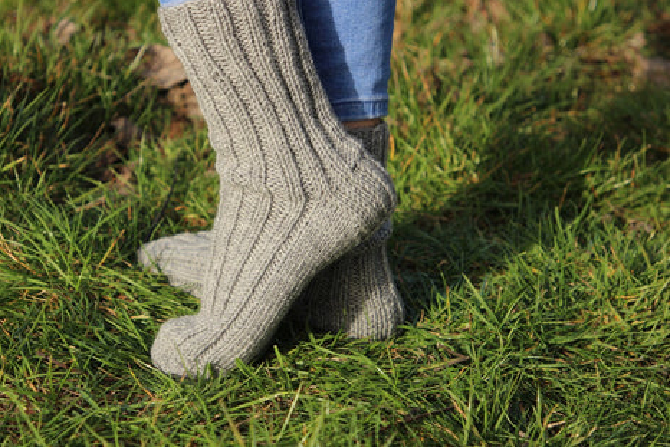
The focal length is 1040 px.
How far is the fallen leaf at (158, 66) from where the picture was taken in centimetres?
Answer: 119.1 cm
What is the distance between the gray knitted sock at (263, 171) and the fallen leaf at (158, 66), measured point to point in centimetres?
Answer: 42.6 cm
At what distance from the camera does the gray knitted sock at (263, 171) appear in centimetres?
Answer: 80.5 cm
